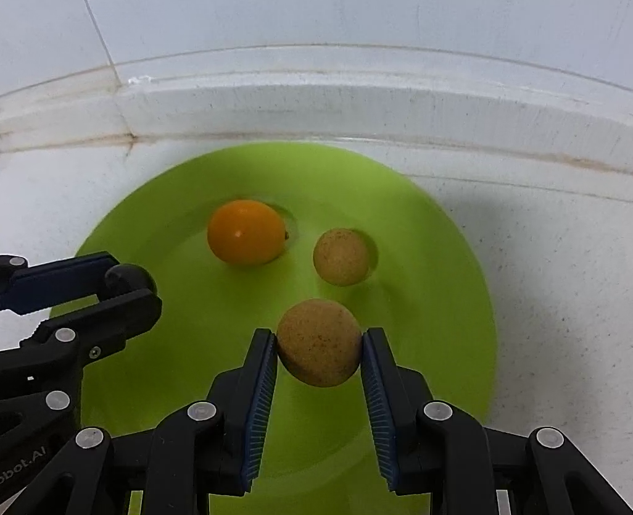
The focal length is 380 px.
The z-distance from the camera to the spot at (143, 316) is 13.5 cm.
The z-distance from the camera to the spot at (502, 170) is 22.2 cm.
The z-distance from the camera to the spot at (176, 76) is 23.1 cm.
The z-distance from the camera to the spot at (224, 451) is 7.3 cm.
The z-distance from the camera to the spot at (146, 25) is 19.7 cm.
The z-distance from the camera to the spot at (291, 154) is 21.3 cm.
